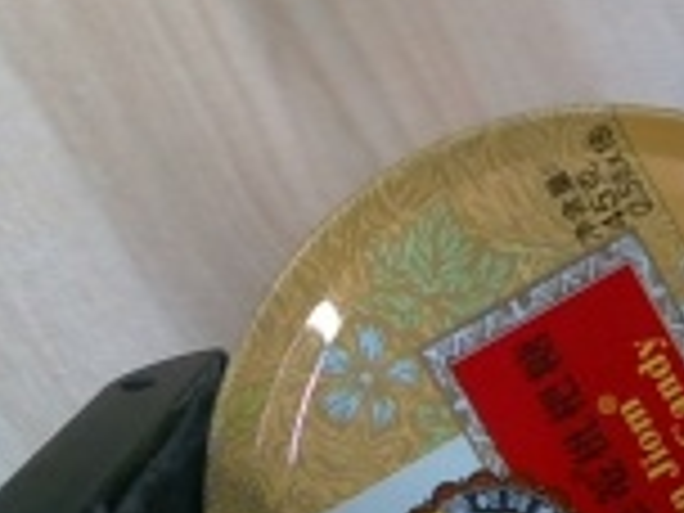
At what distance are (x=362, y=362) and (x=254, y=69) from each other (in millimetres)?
84

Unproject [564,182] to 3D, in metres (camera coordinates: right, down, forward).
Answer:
(0.018, -0.006, 0.079)

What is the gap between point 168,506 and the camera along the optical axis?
0.08 metres

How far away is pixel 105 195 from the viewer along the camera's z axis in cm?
15.5

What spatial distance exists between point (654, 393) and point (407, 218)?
25 millimetres

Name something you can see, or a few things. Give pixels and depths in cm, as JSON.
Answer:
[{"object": "round gold candy tin", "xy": [600, 488], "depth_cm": 7.7}]

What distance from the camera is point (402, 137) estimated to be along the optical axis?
6.04 inches

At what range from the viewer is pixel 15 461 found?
0.508ft

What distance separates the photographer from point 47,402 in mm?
155

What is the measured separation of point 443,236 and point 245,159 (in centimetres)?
7.9

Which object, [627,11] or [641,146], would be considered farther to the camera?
[627,11]

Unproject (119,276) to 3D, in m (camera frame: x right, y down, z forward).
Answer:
(-0.033, 0.003, 0.155)

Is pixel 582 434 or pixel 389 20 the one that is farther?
pixel 389 20

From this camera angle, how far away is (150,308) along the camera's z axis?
15.4 centimetres

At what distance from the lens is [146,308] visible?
15.4cm

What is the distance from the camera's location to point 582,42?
6.01 inches
